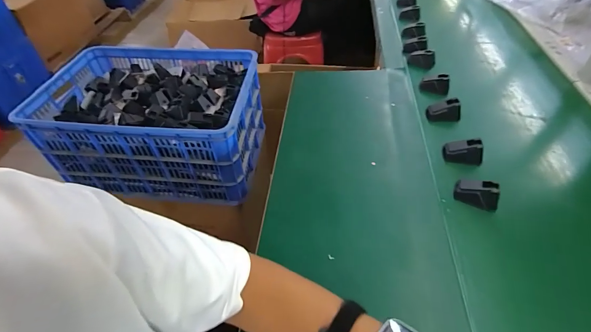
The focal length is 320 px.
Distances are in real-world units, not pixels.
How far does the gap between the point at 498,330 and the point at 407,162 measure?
31.7 centimetres

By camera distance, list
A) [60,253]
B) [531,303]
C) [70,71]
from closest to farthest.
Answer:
[60,253], [531,303], [70,71]

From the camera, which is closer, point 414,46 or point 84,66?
point 414,46

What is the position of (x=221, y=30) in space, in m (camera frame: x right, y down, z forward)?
(-0.495, -0.910, 2.099)

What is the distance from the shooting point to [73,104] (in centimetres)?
97.7

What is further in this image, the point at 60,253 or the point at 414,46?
the point at 414,46

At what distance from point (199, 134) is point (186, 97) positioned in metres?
0.25

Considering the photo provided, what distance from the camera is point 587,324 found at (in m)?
0.49

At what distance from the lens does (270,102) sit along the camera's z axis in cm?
126.4

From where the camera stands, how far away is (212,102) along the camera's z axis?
3.001 ft

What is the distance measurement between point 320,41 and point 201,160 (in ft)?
3.36

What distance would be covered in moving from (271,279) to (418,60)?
2.412 feet

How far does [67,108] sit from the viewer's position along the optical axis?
0.97 metres

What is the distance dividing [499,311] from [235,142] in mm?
655

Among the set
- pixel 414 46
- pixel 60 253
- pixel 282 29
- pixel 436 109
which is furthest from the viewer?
pixel 282 29

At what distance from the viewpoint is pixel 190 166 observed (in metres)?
0.87

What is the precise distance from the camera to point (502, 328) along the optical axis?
0.54 metres

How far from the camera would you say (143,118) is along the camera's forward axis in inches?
34.58

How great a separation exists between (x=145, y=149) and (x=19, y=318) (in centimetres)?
72.0

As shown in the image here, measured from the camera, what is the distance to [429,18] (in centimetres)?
175.6

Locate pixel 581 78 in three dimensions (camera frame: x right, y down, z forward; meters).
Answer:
(0.709, -0.218, 0.789)

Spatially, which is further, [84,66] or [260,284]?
[84,66]

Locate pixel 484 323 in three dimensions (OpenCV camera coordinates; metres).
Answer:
(0.325, 0.271, 0.553)
